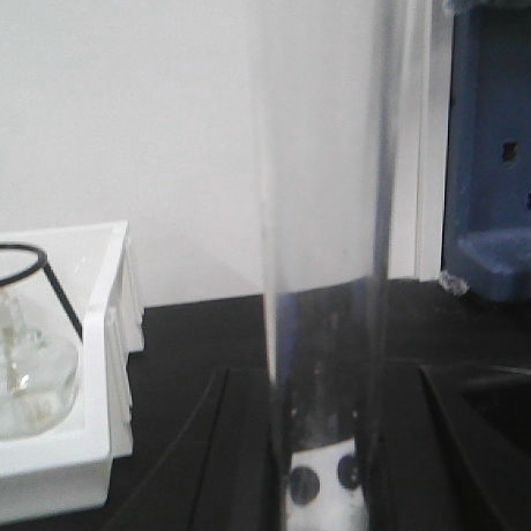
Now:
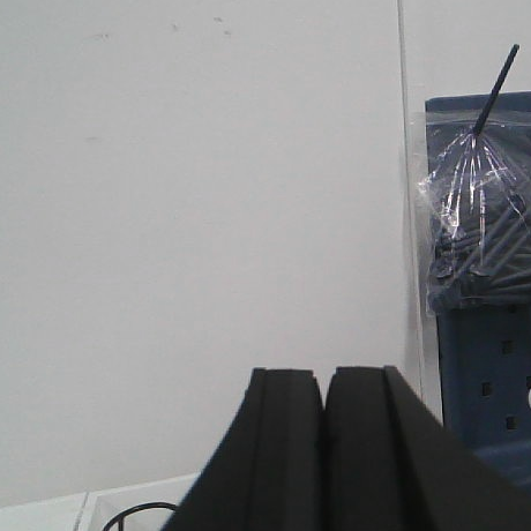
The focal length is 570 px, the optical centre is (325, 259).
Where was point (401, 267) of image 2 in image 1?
out of view
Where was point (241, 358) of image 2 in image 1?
[164, 76]
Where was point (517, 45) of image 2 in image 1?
out of view
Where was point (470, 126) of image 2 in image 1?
out of view
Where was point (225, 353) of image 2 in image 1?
[139, 66]
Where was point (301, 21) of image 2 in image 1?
out of view
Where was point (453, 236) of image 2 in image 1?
out of view
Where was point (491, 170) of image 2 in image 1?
out of view
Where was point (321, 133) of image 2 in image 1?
out of view
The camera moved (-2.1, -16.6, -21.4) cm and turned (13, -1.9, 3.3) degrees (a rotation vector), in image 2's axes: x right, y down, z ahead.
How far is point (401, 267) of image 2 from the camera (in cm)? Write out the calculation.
In image 1: out of view, so can't triangulate
Depth ≈ 77.5 cm
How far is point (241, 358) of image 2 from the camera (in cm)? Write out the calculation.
In image 1: (164, 76)
Lens distortion: small
With the camera's turn undone = (164, 76) rotated by (-13, 1.9, -3.3) degrees = (185, 220)
Parallax in y = 220 − 358 = -138 px
Pixels from centre = 220 − 259 = -39 px
Depth = (focal length × move down − pixels from centre × move ahead) / parallax = (570 × (-16.6) − (-39) × (-21.4)) / (-138) = (-9462 − 834.6) / (-138) = -10296.6 / (-138) = 74.6 cm
